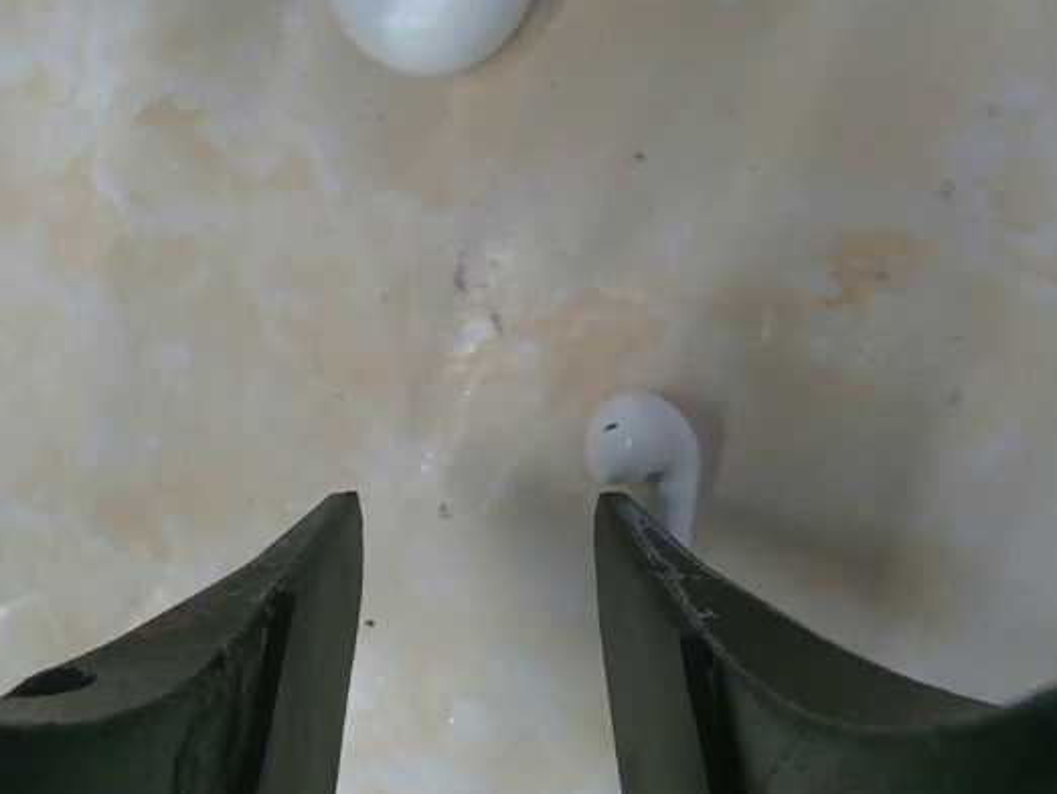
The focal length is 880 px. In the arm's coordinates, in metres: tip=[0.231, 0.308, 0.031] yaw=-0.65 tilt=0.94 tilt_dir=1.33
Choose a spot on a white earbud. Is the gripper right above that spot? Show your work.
White earbud: pixel (642, 444)
Where the gripper would land: (528, 496)
Error right in the image ≈ 0.024 m
Error up in the image ≈ 0.012 m
Image right, in the arm's axes = (cos(yaw), sin(yaw)) = (cos(-0.65), sin(-0.65)) = (0.796, -0.605)
Image up, in the arm's axes = (-sin(yaw), cos(yaw)) = (0.605, 0.796)
Move = error right × image right + error up × image up = 0.024 × (0.796, -0.605) + 0.012 × (0.605, 0.796) = (0.026, -0.005) m
Goal = tip + move = (0.231, 0.308) + (0.026, -0.005) = (0.257, 0.303) m
Length of the move = √(0.026² + (-0.005)²) = 0.026 m
Lined up (within 0.02 m)? 0.026 ≥ 0.02, so no
